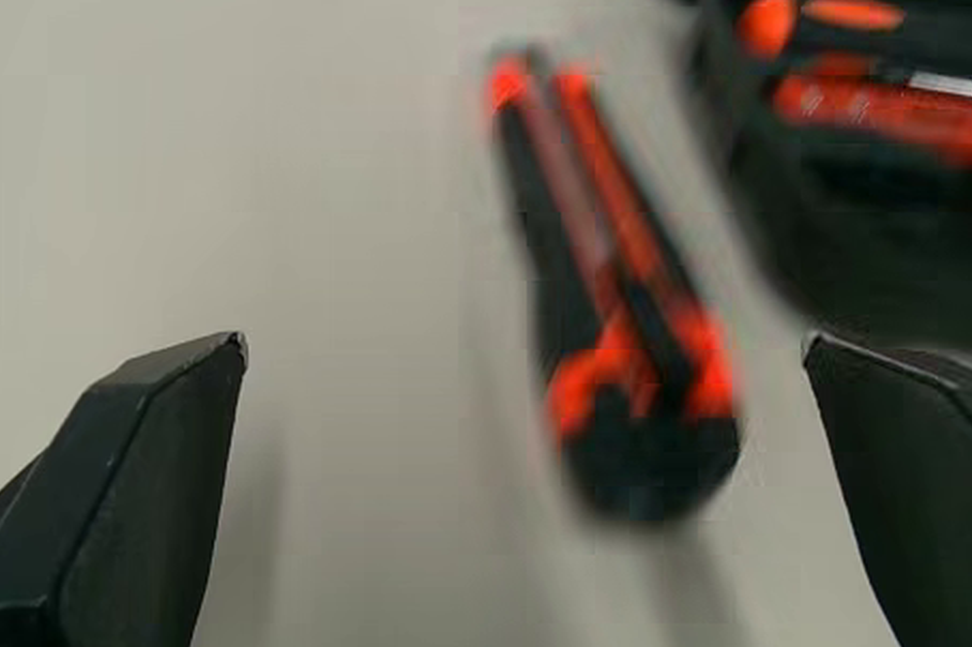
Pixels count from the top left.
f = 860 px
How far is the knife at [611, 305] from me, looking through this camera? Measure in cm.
17.2 cm
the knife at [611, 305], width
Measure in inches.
1.3 in
